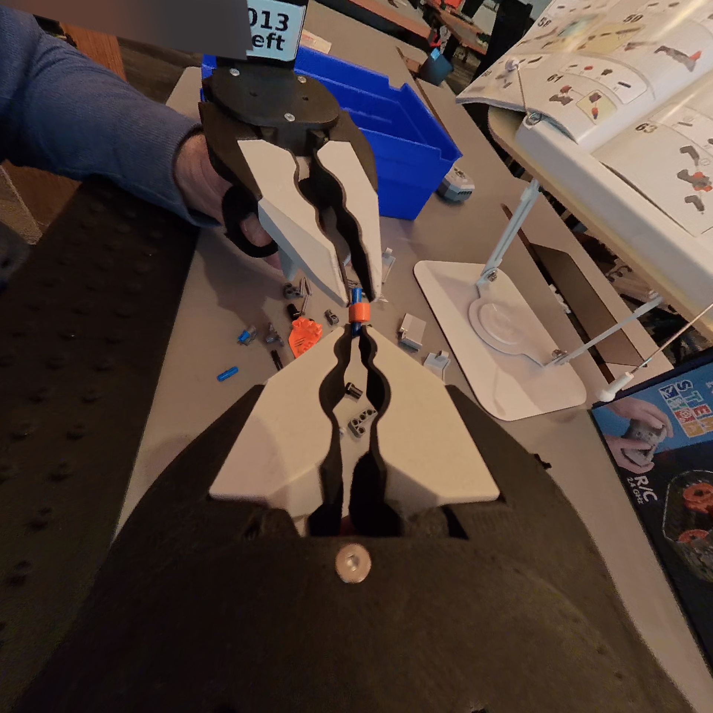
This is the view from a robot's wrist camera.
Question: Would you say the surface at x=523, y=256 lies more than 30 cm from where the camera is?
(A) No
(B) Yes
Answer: (B)

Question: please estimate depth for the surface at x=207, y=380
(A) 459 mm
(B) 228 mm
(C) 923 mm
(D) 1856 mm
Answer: (B)

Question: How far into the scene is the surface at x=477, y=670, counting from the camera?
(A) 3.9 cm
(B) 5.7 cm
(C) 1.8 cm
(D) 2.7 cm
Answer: (A)

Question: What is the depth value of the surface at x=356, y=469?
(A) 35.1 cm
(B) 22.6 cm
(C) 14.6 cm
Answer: (B)

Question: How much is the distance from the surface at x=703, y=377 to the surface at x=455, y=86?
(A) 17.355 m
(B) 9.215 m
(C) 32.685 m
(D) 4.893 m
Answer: (D)

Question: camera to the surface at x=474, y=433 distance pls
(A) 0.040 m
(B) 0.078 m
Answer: (B)

